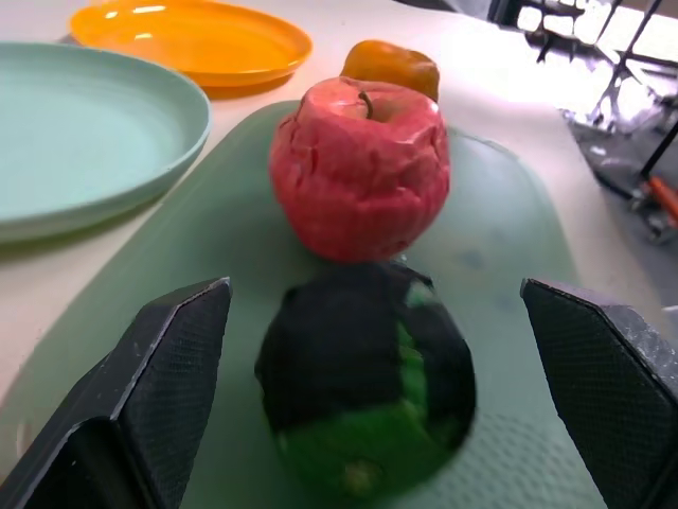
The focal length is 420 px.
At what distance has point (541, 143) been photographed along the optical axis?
1.094ft

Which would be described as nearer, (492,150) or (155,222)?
(155,222)

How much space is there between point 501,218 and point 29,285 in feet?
0.758

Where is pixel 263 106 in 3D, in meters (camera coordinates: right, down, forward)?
(-0.056, -0.111, 0.307)

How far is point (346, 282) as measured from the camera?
0.358 feet

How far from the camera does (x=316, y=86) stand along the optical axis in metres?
0.170

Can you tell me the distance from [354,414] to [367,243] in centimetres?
8.5

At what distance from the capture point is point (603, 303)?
0.075m

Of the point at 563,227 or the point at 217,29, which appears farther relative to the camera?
the point at 217,29

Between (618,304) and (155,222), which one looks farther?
(155,222)

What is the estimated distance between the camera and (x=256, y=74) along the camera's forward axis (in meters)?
0.309

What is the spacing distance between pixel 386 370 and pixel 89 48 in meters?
0.304

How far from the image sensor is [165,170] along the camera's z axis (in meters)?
0.191

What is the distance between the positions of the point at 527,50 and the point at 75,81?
557mm

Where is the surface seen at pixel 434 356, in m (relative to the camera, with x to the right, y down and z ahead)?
(0.022, 0.023, 0.095)

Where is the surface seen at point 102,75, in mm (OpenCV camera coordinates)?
(-161, -122, 279)

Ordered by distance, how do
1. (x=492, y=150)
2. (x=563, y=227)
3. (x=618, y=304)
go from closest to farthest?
(x=618, y=304)
(x=563, y=227)
(x=492, y=150)

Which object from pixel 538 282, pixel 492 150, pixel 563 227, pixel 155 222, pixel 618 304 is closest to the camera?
pixel 618 304

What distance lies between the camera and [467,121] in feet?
1.127

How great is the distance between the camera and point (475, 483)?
0.127 meters

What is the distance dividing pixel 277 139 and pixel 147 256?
0.074 meters

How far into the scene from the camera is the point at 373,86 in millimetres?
177
